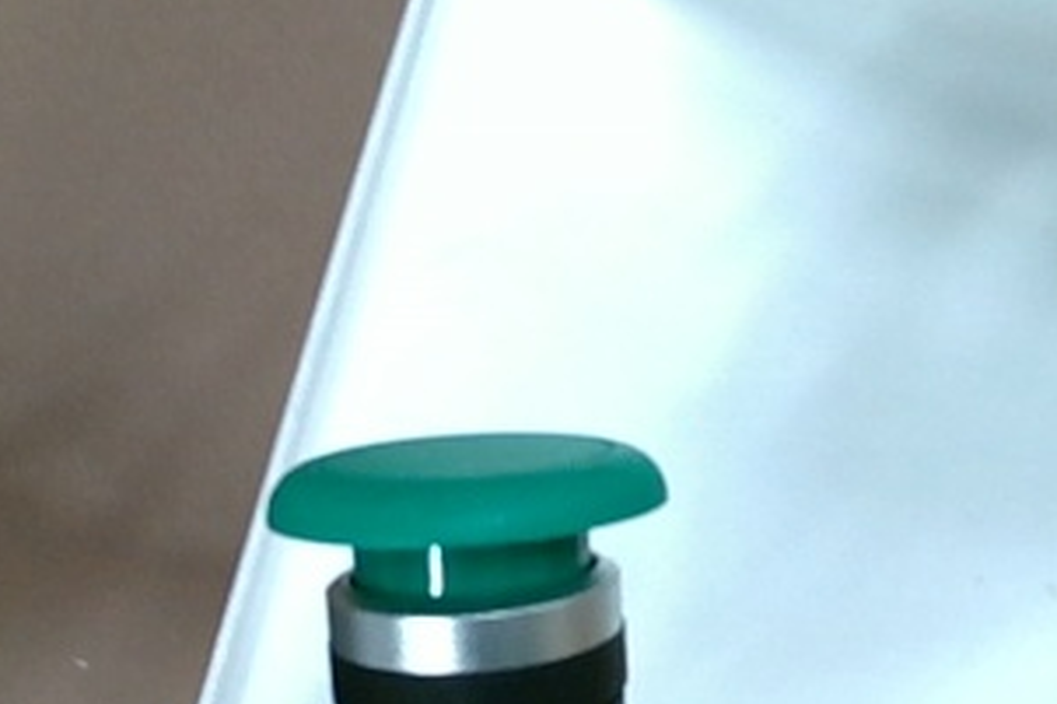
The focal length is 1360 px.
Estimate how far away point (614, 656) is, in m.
0.13
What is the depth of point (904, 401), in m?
0.24
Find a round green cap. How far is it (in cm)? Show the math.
Position in the image: (470, 523)
Endpoints: (271, 523), (603, 523)
Apparent span = 603 − 271 = 332 px
True span ≈ 3.2 cm
Distance = focal length × true span / apparent span = 1360 × 3.2 / 332 = 13.1 cm
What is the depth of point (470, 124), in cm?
23.3
